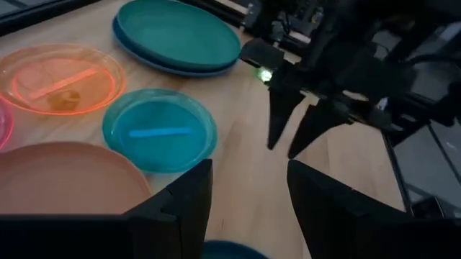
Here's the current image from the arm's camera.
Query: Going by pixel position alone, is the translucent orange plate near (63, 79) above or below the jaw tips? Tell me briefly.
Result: In the picture, the translucent orange plate near (63, 79) is above the jaw tips.
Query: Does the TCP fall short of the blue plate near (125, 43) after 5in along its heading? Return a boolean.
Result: True
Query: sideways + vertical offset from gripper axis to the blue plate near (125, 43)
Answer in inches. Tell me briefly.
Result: Go 7.9in to the left and 2.5in up.
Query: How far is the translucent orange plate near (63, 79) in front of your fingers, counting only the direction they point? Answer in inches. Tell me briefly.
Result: About 10.0in along the axis.
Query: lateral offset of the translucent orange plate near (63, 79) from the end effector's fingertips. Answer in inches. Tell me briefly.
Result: Close to 10.4in to the left.
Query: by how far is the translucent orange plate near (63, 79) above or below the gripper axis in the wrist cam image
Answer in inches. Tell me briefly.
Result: Go 0.5in up.
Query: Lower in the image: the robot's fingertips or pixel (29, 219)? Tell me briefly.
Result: In the image, pixel (29, 219) appears lower than the robot's fingertips.
